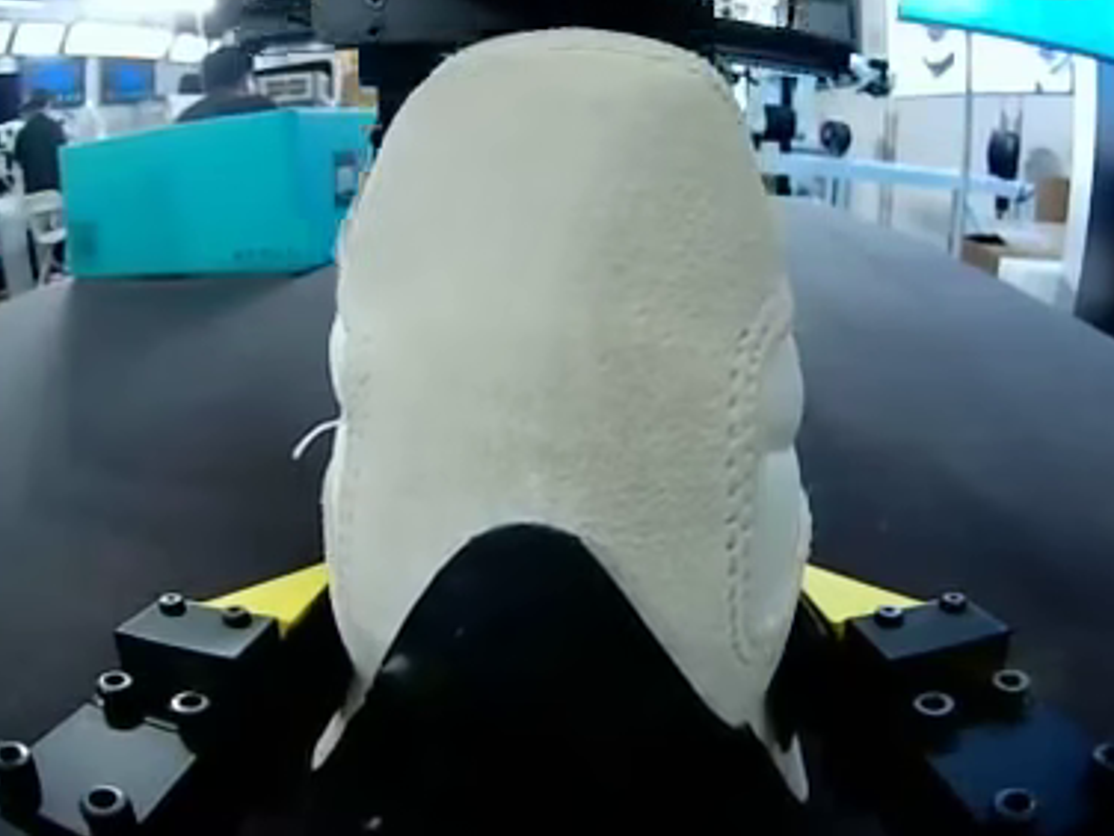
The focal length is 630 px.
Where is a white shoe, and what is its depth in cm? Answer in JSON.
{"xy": [561, 345], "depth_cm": 7.2}
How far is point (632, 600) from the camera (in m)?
0.067
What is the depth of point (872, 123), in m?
4.186
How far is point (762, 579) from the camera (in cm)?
7.3
